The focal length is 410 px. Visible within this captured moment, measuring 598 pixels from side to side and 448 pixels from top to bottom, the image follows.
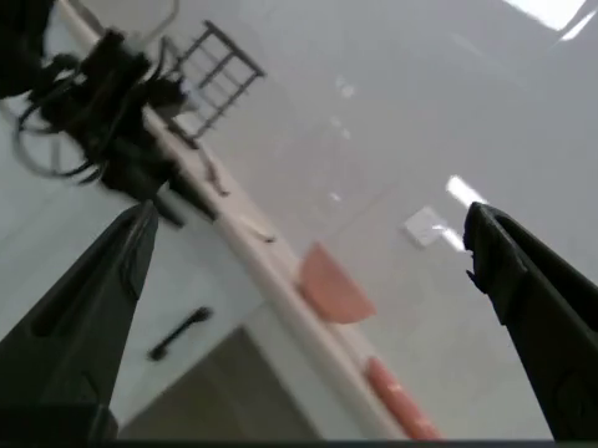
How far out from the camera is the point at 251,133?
4.245ft

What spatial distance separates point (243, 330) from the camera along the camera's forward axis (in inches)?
20.11

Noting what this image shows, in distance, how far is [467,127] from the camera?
1.090 meters

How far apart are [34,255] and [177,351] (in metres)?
0.327

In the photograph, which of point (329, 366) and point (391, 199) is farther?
point (391, 199)

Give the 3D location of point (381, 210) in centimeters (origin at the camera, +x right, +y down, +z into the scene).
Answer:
(21.8, -3.4, 109.9)

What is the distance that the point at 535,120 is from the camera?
1.046 m

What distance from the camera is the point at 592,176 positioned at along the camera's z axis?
97.7 cm

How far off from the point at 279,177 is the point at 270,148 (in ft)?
0.338

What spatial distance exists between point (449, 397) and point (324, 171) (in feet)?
2.173

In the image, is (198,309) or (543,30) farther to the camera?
(543,30)

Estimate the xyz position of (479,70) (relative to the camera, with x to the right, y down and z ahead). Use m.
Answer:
(0.489, -0.421, 1.120)

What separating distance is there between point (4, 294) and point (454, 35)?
1.251m

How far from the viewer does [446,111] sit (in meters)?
1.118

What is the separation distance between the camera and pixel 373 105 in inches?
46.66

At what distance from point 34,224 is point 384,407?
0.622 metres

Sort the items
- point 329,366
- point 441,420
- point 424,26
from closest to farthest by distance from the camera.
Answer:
point 329,366 < point 441,420 < point 424,26

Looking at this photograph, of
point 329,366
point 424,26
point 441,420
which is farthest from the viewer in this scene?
point 424,26

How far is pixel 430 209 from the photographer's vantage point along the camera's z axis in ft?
3.481

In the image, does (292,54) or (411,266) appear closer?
(411,266)

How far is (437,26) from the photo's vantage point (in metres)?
1.189

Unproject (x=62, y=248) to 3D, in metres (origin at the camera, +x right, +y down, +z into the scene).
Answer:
(-0.380, 0.039, 0.631)

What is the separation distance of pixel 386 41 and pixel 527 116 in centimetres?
45.6
